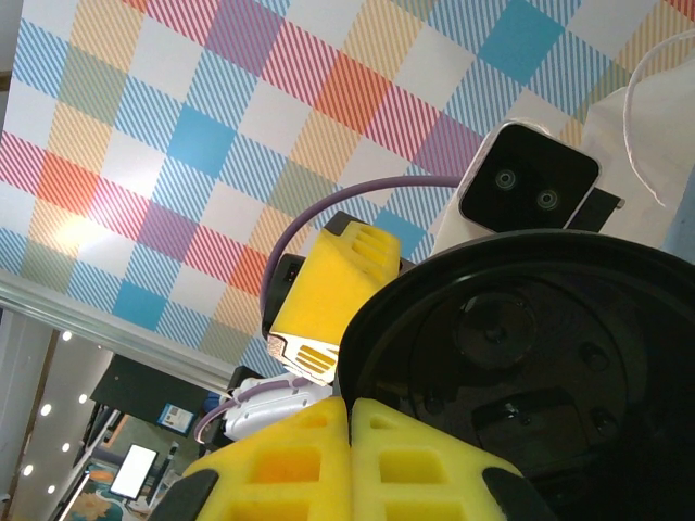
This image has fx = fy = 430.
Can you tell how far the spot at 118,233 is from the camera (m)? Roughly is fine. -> 0.73m
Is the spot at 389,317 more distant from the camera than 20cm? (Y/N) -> N
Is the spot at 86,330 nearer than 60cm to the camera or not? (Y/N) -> N
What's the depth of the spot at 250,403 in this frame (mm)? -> 417mm
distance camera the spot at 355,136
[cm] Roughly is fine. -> 66cm
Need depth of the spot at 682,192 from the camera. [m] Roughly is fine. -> 0.29m
